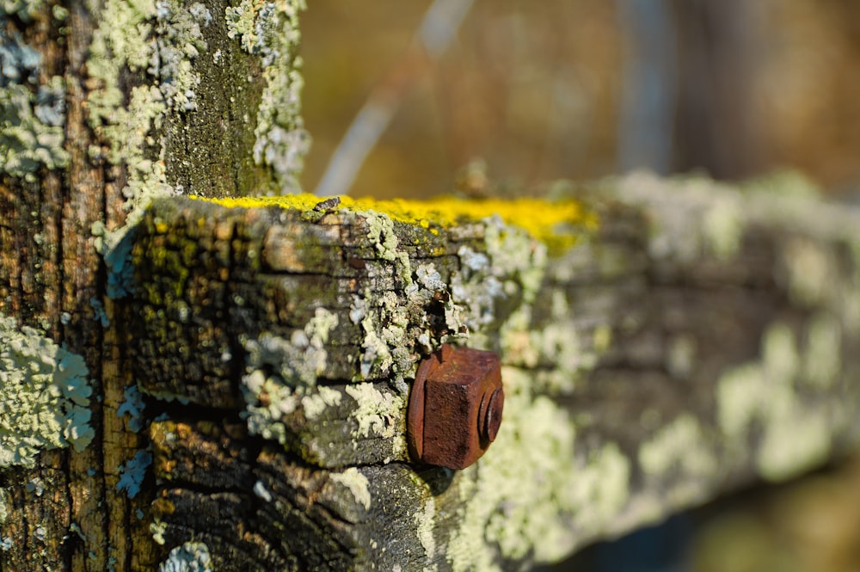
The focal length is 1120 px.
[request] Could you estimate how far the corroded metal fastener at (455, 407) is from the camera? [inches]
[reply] roughly 9.4 inches
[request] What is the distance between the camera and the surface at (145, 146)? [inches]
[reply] roughly 9.4 inches
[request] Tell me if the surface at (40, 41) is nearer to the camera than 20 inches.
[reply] yes
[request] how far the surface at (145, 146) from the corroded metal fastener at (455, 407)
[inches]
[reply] roughly 3.4 inches
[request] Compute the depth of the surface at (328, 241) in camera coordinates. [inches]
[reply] roughly 8.9 inches
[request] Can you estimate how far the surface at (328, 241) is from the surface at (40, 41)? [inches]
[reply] roughly 2.9 inches
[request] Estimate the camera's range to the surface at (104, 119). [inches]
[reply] roughly 9.3 inches
